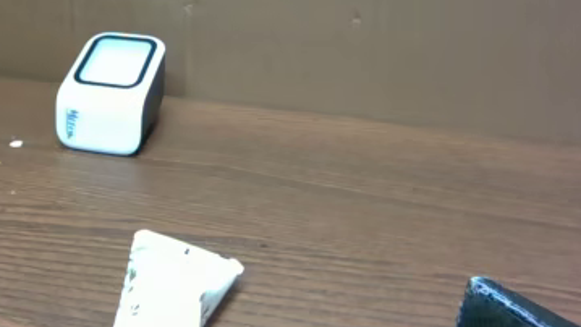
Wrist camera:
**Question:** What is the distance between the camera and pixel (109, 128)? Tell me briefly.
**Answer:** Looks like 48.9 cm.

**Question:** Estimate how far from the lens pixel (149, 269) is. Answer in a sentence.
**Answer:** It's about 33.4 cm away.

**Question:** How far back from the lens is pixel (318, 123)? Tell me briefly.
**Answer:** 61.6 cm.

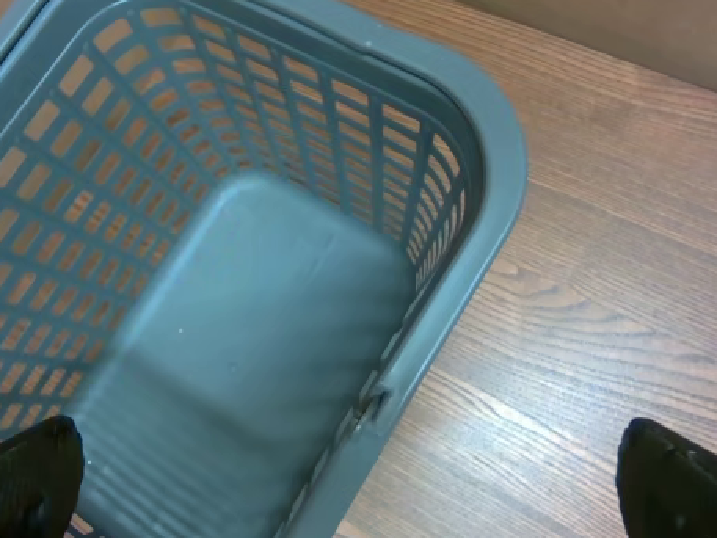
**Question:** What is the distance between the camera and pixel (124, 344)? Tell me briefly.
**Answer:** Looks like 49.7 cm.

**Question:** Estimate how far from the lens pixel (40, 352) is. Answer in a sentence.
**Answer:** It's about 40.3 cm away.

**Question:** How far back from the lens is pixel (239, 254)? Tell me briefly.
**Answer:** 51.4 cm.

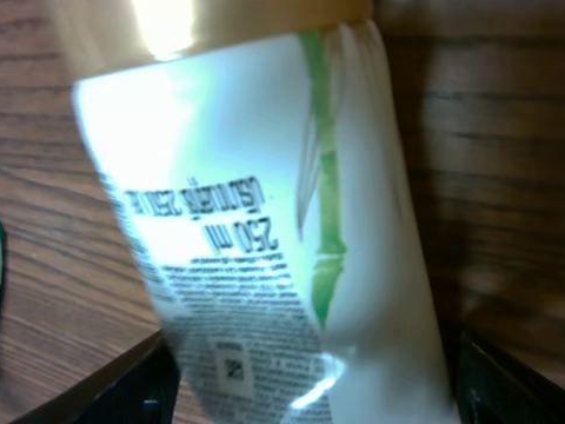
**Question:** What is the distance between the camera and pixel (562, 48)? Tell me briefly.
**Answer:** Looks like 6.4 cm.

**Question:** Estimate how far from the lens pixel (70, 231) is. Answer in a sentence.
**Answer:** It's about 13.9 cm away.

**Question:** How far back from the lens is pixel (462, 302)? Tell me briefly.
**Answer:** 8.9 cm.

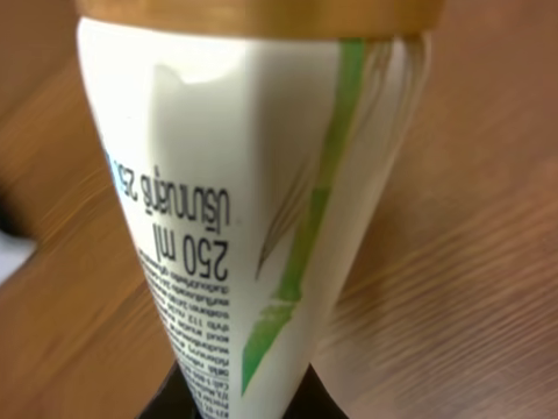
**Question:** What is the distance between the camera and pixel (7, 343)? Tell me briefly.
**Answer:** Looks like 40.0 cm.

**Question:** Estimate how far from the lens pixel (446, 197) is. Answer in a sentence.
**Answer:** It's about 34.2 cm away.

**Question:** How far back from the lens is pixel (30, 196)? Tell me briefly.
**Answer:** 40.7 cm.

